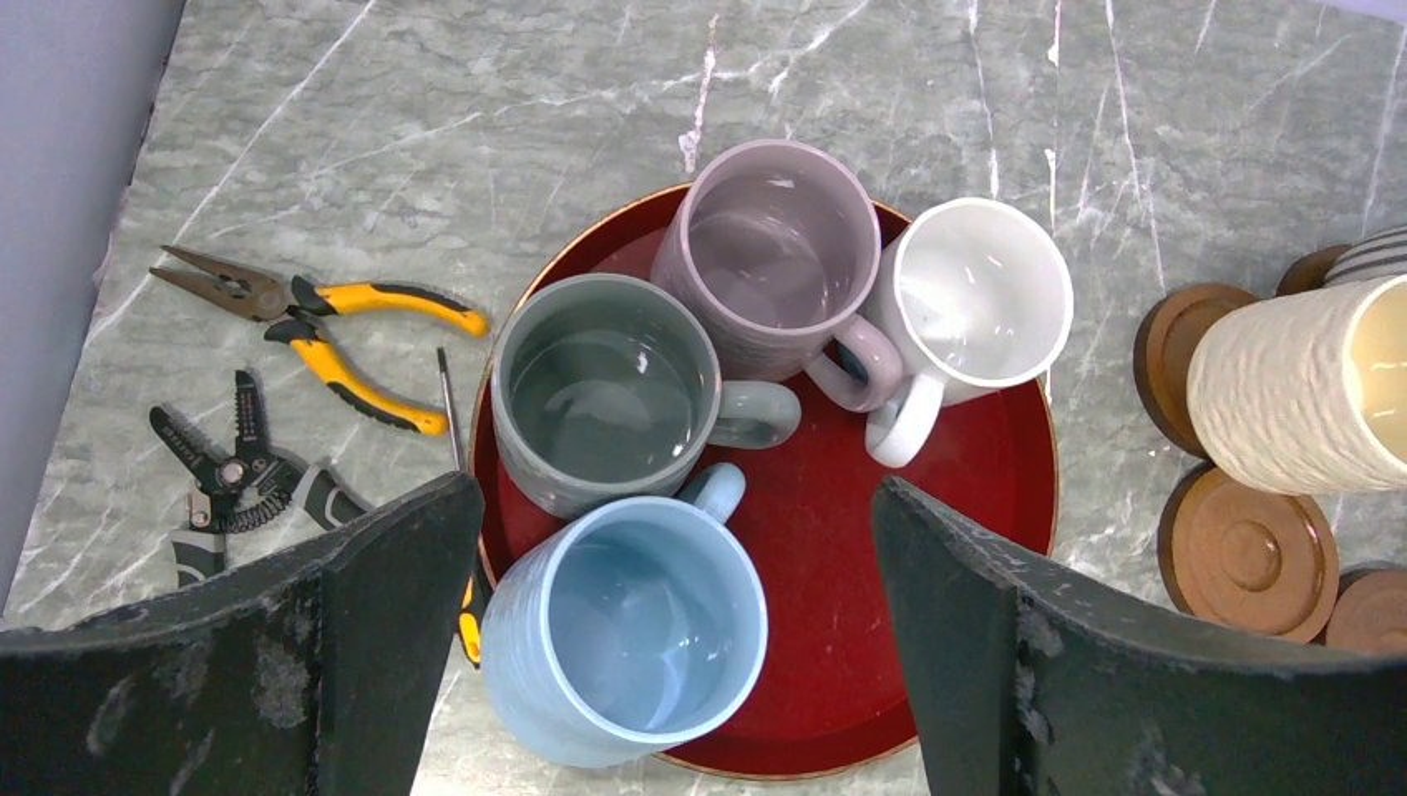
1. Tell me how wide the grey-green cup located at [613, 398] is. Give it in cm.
9.3 centimetres.
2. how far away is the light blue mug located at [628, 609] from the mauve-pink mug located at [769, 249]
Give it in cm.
20.1 centimetres.
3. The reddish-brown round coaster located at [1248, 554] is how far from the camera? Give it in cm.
41.3 centimetres.
